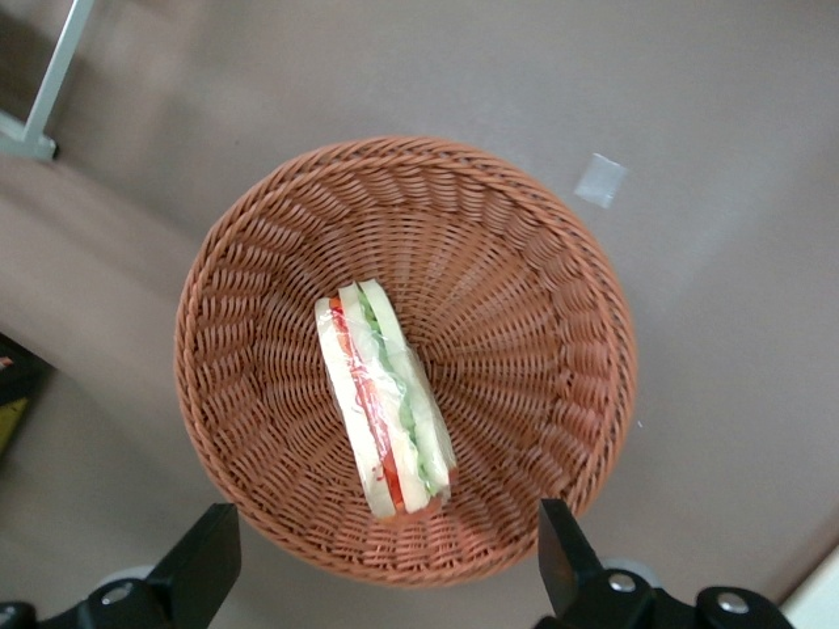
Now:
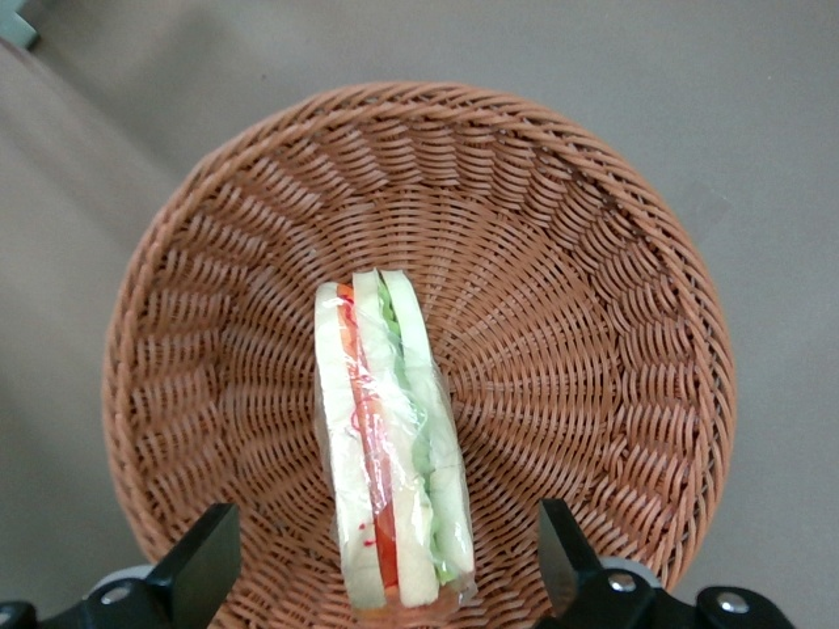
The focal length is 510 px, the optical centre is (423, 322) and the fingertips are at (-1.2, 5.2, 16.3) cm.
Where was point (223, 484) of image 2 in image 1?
[280, 456]
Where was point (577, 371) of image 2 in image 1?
[523, 326]
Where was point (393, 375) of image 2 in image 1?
[379, 362]
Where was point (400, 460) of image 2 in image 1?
[391, 421]
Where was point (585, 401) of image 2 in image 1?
[534, 347]
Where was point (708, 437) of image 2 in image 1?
[617, 363]
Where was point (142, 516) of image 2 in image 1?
[230, 489]
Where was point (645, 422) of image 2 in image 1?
[578, 355]
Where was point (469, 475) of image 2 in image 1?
[457, 417]
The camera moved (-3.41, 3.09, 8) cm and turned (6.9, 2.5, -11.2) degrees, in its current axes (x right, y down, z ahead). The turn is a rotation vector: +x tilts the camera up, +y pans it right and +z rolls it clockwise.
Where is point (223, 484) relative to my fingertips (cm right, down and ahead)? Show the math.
In image 1: (280, 456)
Lens distortion: small
Corrected for the turn = (280, 456) rotated by (-6.9, -2.5, 11.2) degrees = (219, 491)
Shift in y = 491 − 484 = 7 px, too small to triangulate
Estimated depth ≈ 27.9 cm
Right of the camera = (x − centre x) × depth / focal length = (223 − 423) × 27.9 / 510 = -10.9 cm
Down from the camera = (y − centre y) × depth / focal length = (484 − 322) × 27.9 / 510 = 8.9 cm
Offset = (right, down, depth) − fingertips = (-10.9, 8.9, 27.9) − (-1.2, 5.2, 16.3) = (-9.7, 3.7, 11.6) cm
Would closing now pinch that exact spot? no
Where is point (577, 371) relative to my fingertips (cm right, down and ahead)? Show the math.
In image 1: (523, 326)
Lens distortion: small
Corrected for the turn = (523, 326) rotated by (-6.9, -2.5, 11.2) degrees = (492, 404)
Shift in x = 492 − 577 = -85 px
Pixels from centre = 492 − 423 = 69 px
Depth = (focal length × move right − pixels from centre × move ahead) / shift = (510 × (-3.41) − 69 × 8) / (-85) = (-1739.1 − 552) / (-85) = -2291.1 / (-85) = 27.0 cm
Right of the camera = (x − centre x) × depth / focal length = (577 − 423) × 27.0 / 510 = 8.2 cm
Down from the camera = (y − centre y) × depth / focal length = (371 − 322) × 27.0 / 510 = 2.6 cm
Offset = (right, down, depth) − fingertips = (8.2, 2.6, 27.0) − (-1.2, 5.2, 16.3) = (9.4, -2.6, 10.7) cm
Would closing now pinch that exact spot? no
